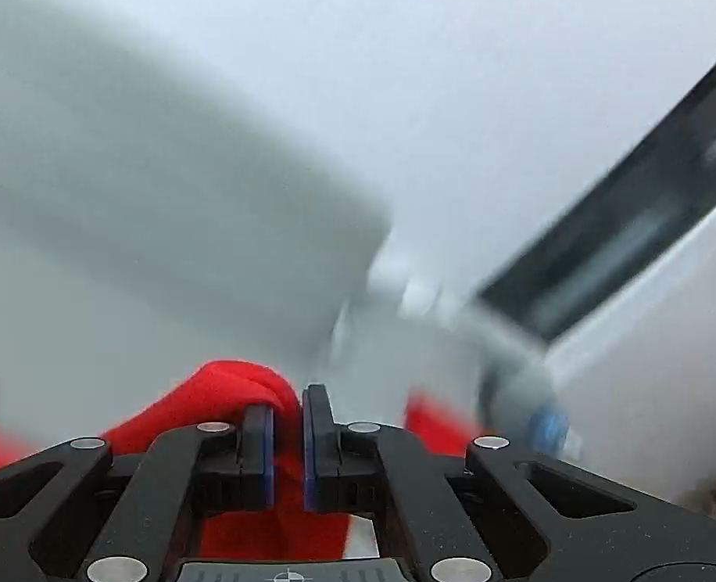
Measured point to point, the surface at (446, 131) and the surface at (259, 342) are 526 mm apart.
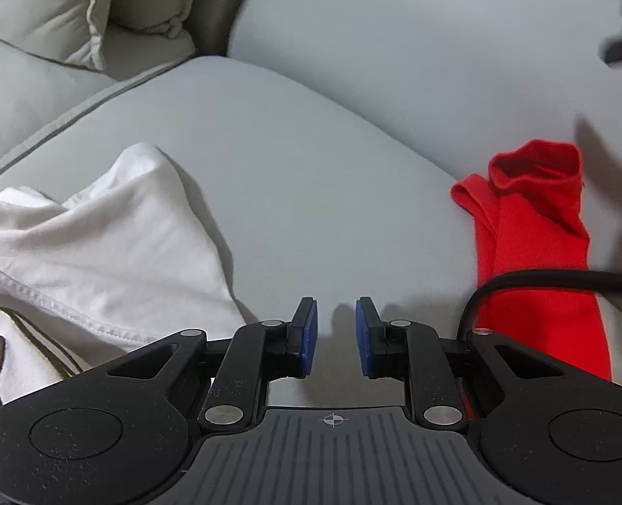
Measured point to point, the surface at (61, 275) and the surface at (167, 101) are 194 mm apart.
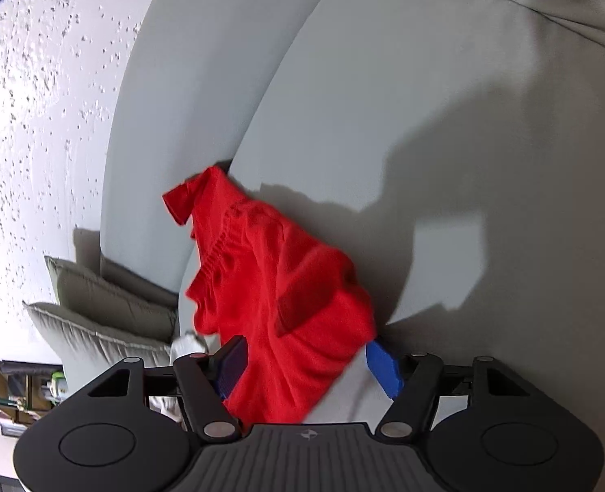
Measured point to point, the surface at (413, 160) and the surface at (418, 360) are 128 mm apart.
